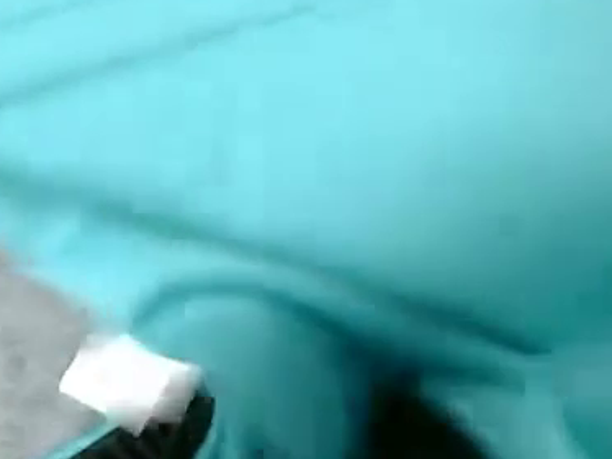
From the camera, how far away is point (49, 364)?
0.104 meters

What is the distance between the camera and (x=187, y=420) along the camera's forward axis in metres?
0.105

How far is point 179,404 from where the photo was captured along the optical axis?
0.104 m

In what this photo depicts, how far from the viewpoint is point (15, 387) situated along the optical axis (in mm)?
105

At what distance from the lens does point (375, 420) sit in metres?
0.107

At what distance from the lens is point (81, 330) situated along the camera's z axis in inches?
3.91

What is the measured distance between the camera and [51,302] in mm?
99

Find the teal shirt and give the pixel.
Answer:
(364, 120)

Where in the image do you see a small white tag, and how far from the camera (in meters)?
[128, 379], 0.102 meters

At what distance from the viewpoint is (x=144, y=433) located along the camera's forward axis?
10.5cm
